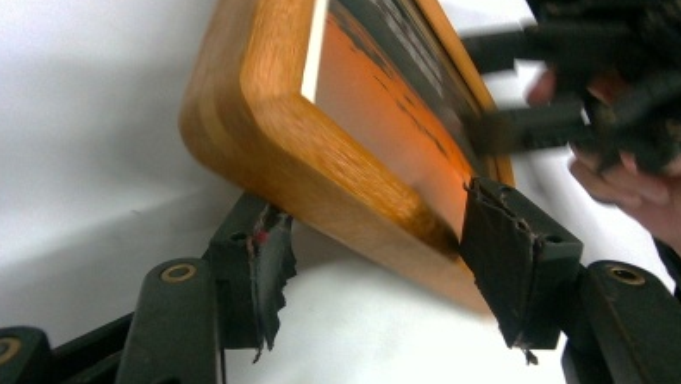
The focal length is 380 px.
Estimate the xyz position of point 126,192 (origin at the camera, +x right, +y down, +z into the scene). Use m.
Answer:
(-0.058, 0.000, 0.101)

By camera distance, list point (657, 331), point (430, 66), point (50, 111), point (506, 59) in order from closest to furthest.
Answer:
1. point (657, 331)
2. point (50, 111)
3. point (430, 66)
4. point (506, 59)

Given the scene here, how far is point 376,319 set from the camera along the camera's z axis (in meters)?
0.139

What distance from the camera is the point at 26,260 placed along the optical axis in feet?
0.275

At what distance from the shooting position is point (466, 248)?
3.85 inches

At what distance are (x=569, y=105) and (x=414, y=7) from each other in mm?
77

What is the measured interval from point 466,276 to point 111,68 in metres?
0.122

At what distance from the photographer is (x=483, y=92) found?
0.616ft

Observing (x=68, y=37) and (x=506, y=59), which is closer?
(x=68, y=37)

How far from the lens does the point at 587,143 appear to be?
0.158m

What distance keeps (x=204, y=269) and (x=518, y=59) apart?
0.199 meters

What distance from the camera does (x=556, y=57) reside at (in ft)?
0.636

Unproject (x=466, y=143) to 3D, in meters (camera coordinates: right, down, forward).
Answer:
(0.056, -0.022, 0.167)

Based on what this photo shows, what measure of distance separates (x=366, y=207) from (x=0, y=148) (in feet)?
0.284

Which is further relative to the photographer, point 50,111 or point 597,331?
point 50,111

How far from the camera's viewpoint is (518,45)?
19.6 centimetres

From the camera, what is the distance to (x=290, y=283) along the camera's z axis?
12.3cm

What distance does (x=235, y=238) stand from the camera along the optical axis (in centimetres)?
7.1

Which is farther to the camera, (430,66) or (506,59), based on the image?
(506,59)

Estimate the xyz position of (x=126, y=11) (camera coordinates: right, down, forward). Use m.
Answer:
(-0.068, -0.058, 0.120)

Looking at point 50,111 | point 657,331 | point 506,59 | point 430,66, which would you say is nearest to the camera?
point 657,331

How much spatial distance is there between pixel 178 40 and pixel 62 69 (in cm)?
3.8

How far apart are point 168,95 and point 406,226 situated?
8.6 cm
